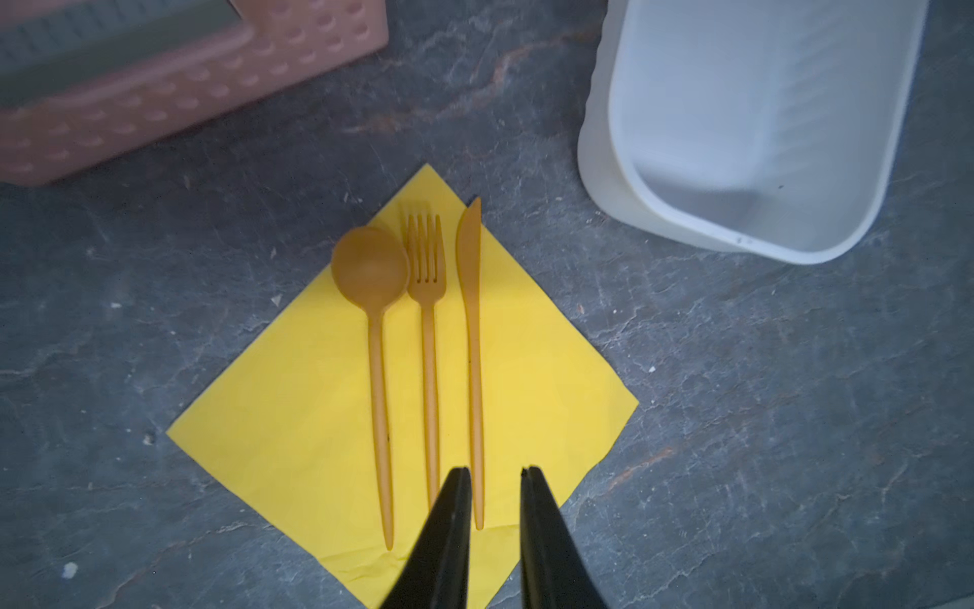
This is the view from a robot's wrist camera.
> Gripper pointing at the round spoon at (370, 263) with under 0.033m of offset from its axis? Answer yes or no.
no
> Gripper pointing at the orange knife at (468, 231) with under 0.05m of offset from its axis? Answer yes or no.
yes
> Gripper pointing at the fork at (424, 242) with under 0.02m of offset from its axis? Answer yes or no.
no
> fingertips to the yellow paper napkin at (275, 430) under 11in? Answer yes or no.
yes
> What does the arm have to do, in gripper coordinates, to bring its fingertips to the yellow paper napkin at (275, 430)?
left by 12.2cm; down by 6.3cm; forward by 8.0cm
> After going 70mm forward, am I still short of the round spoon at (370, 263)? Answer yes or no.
yes
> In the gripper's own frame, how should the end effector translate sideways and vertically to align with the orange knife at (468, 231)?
left by 1.3cm; up by 2.8cm
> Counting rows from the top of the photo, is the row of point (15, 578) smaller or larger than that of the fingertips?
larger
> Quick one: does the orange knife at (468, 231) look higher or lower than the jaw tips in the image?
higher
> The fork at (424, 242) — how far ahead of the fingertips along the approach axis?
12.9cm
